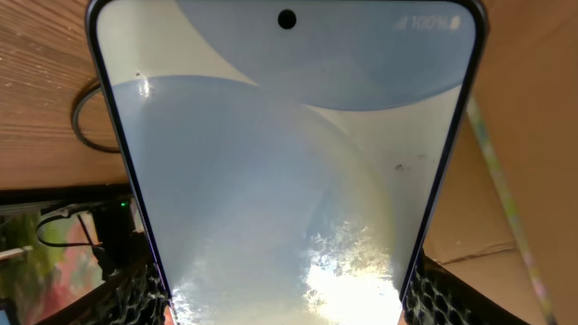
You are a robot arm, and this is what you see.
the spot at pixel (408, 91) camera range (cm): 6
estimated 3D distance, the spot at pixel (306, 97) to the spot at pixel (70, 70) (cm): 19
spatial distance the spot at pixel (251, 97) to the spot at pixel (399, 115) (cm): 3
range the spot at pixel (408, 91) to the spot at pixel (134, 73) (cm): 6
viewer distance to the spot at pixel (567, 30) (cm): 42
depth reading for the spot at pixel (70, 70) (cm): 19
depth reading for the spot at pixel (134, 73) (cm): 6
